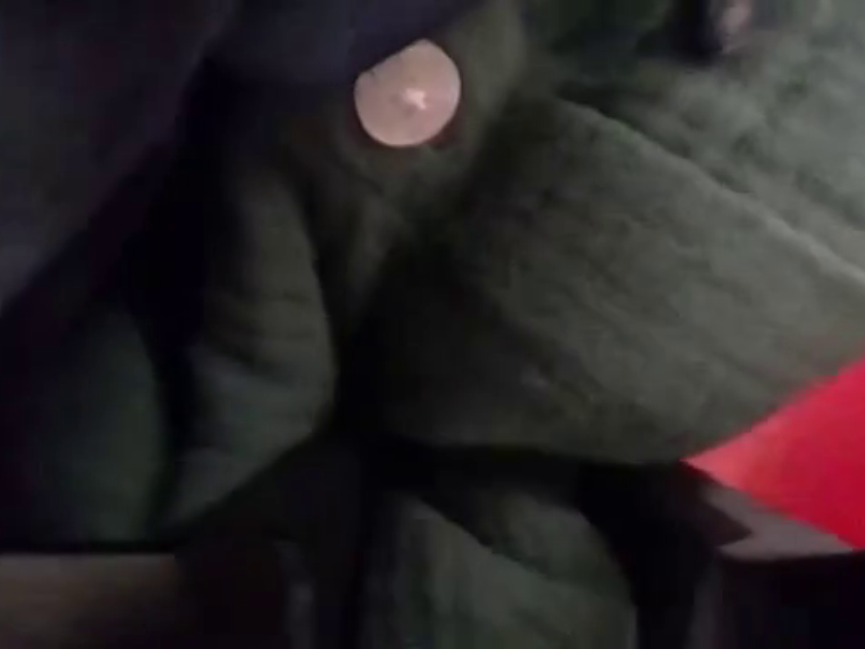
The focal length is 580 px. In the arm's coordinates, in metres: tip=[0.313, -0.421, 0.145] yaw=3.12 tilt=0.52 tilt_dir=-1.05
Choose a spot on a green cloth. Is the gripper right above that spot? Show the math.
Green cloth: pixel (496, 539)
Spot straight below the gripper: (462, 426)
Gap right in the image ≈ 0.010 m
Gap up in the image ≈ -0.012 m
Image right, in the arm's axes = (cos(yaw), sin(yaw)) = (cos(3.12), sin(3.12)) = (-1.000, 0.022)
Image up, in the arm's axes = (-sin(yaw), cos(yaw)) = (-0.022, -1.000)
Move = gap right * image right + gap up * image up = 0.010 * (-1.000, 0.022) + (-0.012) * (-0.022, -1.000) = (-0.010, 0.012) m
New position = tip + move = (0.313, -0.421) + (-0.010, 0.012) = (0.303, -0.409) m
Distance to move = sqrt((-0.010)^2 + 0.012^2) = 0.016 m
Lined up (within 0.02 m)? 0.016 < 0.02, so yes
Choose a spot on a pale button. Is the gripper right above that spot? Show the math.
Pale button: pixel (406, 91)
Spot straight below the gripper: (462, 426)
Gap right in the image ≈ -0.001 m
Gap up in the image ≈ 0.048 m
Image right, in the arm's axes = (cos(yaw), sin(yaw)) = (cos(3.12), sin(3.12)) = (-1.000, 0.022)
Image up, in the arm's axes = (-sin(yaw), cos(yaw)) = (-0.022, -1.000)
Move = gap right * image right + gap up * image up = -0.001 * (-1.000, 0.022) + 0.048 * (-0.022, -1.000) = (0.000, -0.048) m
New position = tip + move = (0.313, -0.421) + (0.000, -0.048) = (0.313, -0.469) m
Distance to move = sqrt(0.000^2 + (-0.048)^2) = 0.048 m
Lined up (within 0.02 m)? 0.048 >= 0.02, so no
